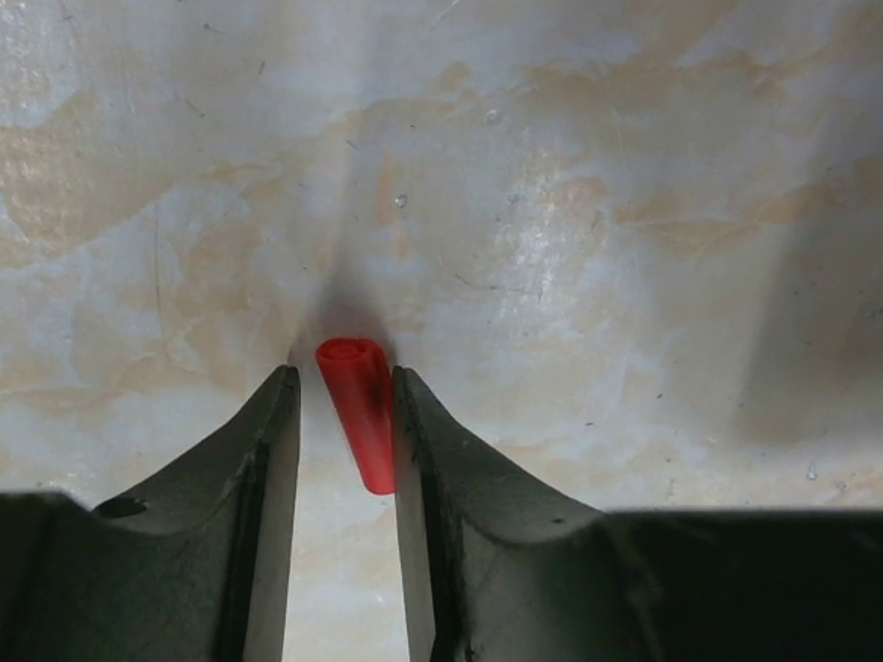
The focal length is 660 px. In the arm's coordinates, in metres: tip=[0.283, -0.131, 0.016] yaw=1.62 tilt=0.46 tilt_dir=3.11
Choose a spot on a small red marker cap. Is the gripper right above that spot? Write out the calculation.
Small red marker cap: pixel (350, 358)
Going straight down, the gripper lands at: (345, 384)
Gap right in the picture ≈ 0.000 m
Gap up in the picture ≈ 0.009 m
Picture right, in the arm's axes = (cos(yaw), sin(yaw)) = (cos(1.62), sin(1.62)) = (-0.049, 0.999)
Picture up, in the arm's axes = (-sin(yaw), cos(yaw)) = (-0.999, -0.049)
Move = gap right * picture right + gap up * picture up = 0.000 * (-0.049, 0.999) + 0.009 * (-0.999, -0.049) = (-0.009, 0.000) m
New position = tip + move = (0.283, -0.131) + (-0.009, 0.000) = (0.274, -0.131) m
Distance to move = sqrt((-0.009)^2 + 0.000^2) = 0.009 m
Lined up (within 0.02 m)? 0.009 < 0.02, so yes
